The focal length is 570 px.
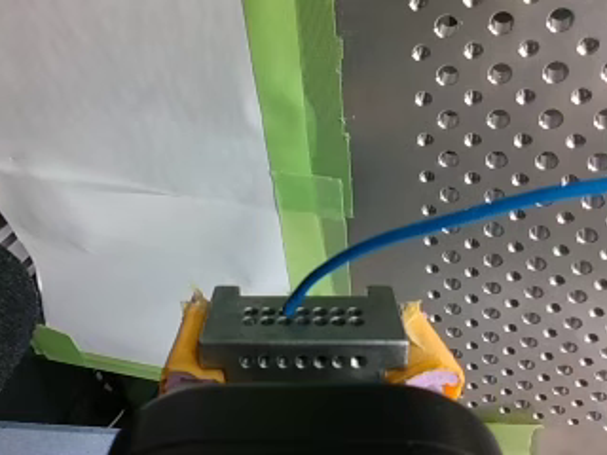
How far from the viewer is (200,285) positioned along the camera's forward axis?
1.303ft

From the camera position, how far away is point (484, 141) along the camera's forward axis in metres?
0.251

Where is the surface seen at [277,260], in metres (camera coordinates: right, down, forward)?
(-0.016, 0.020, 0.348)

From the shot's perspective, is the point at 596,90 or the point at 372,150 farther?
the point at 372,150

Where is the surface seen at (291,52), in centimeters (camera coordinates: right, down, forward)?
(-0.5, -7.7, 25.4)

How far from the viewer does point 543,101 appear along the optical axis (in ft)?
0.762

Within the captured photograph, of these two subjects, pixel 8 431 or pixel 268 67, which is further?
pixel 8 431

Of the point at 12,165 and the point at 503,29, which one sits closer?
the point at 503,29

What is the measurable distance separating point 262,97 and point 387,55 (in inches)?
2.54

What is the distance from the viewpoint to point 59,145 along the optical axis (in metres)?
0.368

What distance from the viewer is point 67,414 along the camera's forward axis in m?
0.877

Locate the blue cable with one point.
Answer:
(477, 213)

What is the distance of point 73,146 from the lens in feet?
1.192

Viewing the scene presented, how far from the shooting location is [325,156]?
11.22 inches

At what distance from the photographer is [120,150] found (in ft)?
1.133

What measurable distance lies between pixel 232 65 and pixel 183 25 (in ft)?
0.093

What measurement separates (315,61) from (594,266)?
0.163 m
